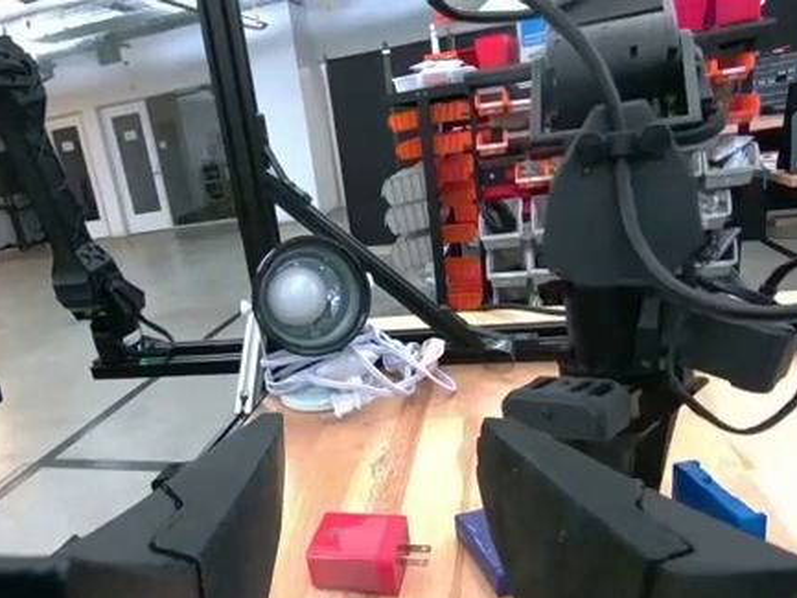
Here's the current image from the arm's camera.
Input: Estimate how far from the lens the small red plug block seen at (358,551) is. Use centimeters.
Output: 36.0 cm.
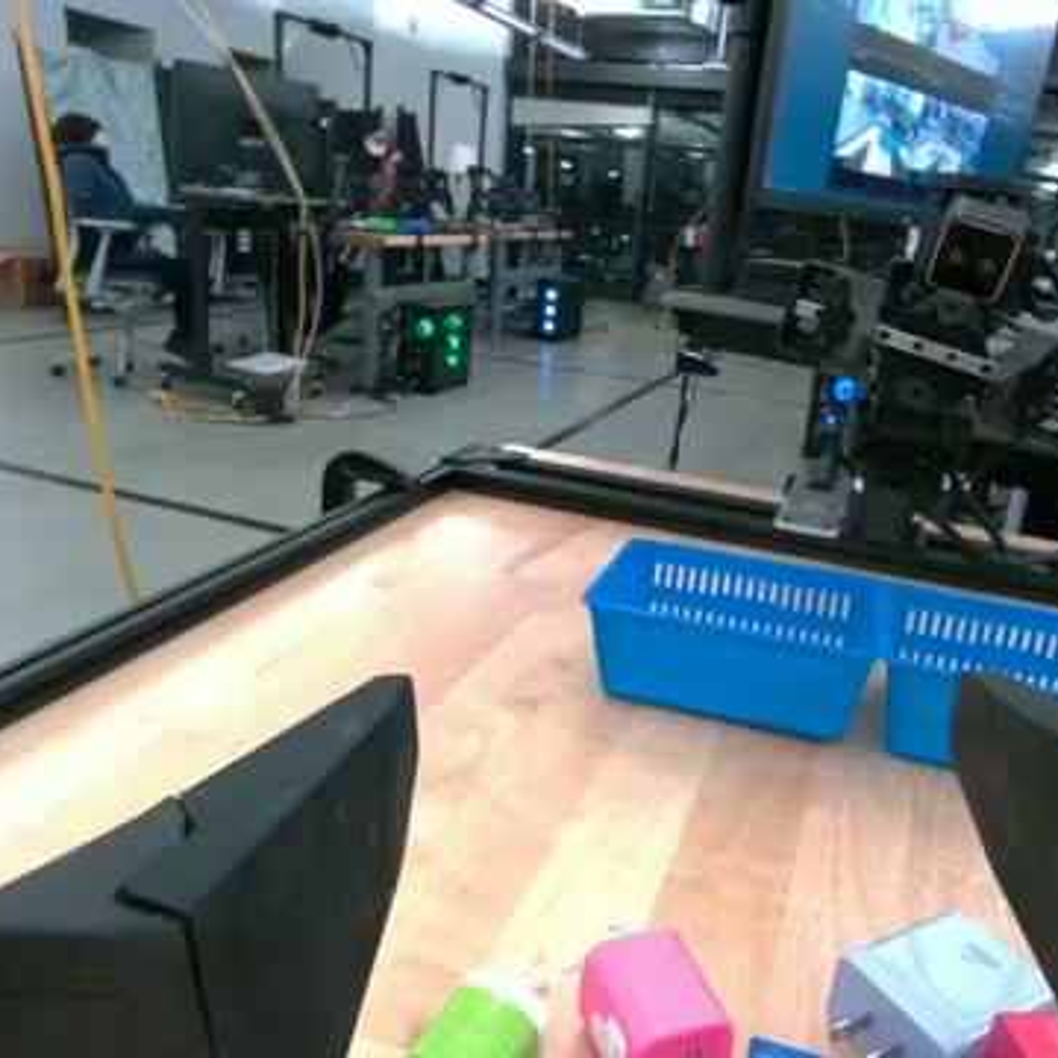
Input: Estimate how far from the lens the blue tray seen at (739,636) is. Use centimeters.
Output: 46.3 cm.
